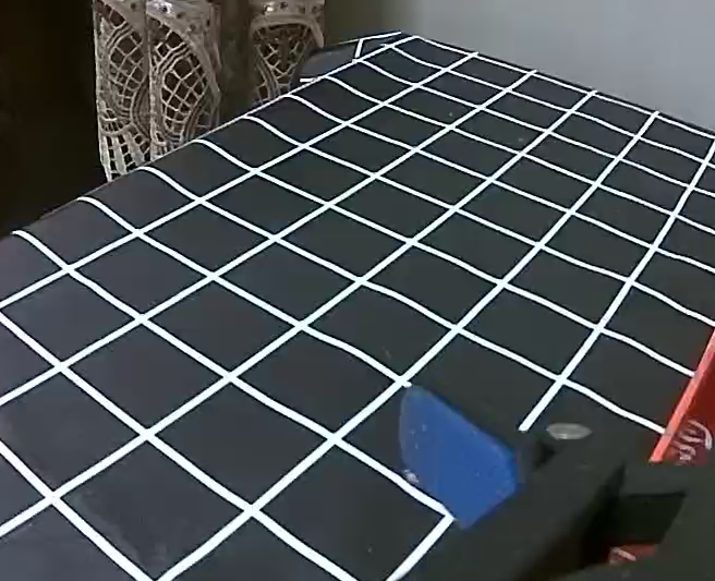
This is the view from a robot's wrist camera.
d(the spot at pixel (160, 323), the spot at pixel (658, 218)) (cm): 25
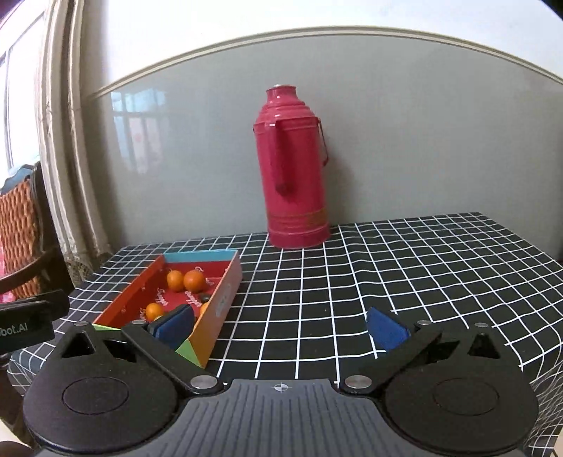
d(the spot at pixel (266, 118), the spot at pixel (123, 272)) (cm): 49
